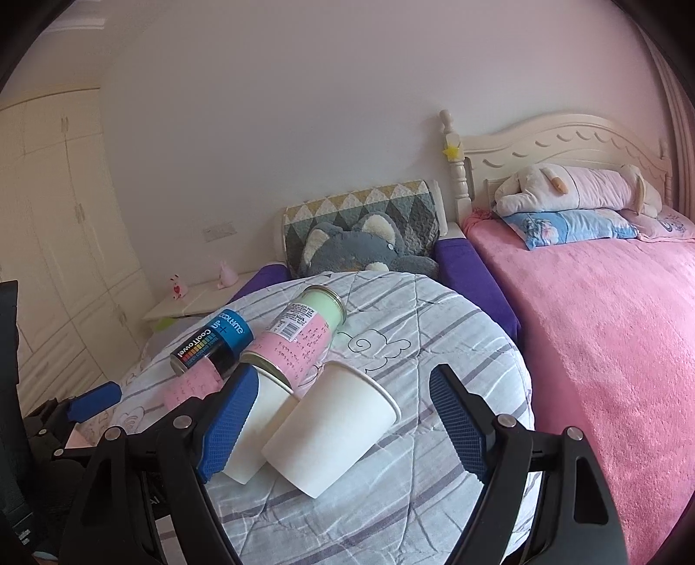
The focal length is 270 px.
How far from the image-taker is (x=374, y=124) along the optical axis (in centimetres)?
102.3

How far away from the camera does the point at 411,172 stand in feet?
3.616

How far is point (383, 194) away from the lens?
42.35 inches

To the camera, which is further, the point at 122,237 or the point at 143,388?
the point at 122,237

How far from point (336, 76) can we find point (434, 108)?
472 millimetres

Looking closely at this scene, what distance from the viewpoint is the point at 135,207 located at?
1.450m

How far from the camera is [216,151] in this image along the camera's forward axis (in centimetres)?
120.0

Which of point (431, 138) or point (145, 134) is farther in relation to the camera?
point (145, 134)

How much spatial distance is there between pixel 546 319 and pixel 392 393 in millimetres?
451

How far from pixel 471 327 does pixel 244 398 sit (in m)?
0.271

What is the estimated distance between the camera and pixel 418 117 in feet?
3.171

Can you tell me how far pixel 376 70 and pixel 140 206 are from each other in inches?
68.70

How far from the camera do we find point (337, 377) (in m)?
0.182

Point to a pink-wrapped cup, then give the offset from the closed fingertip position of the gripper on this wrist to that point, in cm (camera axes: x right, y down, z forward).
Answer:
[191,385], offset (-15.6, 5.3, 10.6)

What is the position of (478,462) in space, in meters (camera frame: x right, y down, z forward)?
(0.041, 0.050, 0.063)

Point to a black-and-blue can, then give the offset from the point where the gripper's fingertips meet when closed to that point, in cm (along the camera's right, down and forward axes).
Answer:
(213, 343), offset (-16.5, 2.2, 18.1)

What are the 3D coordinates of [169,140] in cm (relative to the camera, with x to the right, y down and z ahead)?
(-107.0, -97.7, 118.6)

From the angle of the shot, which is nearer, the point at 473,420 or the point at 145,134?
the point at 473,420

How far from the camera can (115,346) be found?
1392 millimetres

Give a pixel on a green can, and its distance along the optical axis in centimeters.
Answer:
[298, 337], 27.2 centimeters
